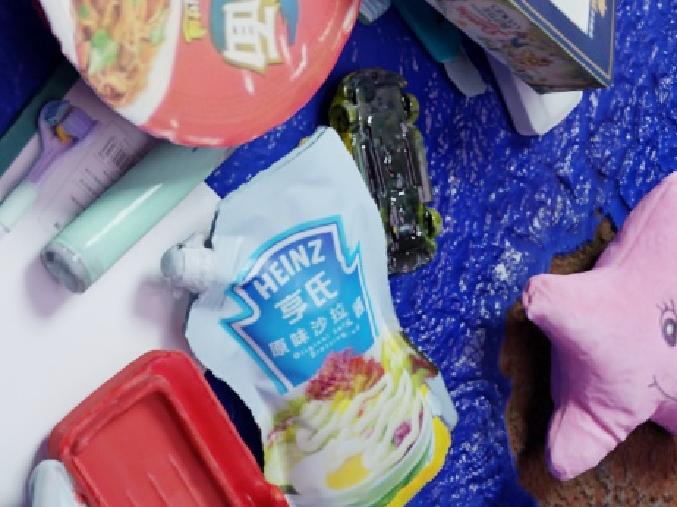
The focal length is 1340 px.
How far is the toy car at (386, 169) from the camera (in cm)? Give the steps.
Edge pixels: (354, 71), (431, 259)
True size ≈ 10.2 cm
Size in pixels = sqrt((431 - 354)^2 + (259 - 71)^2) = 203 px
Distance from the camera = focal length * true size / size in pixels = 1340 * 10.2 / 203 = 67.3 cm
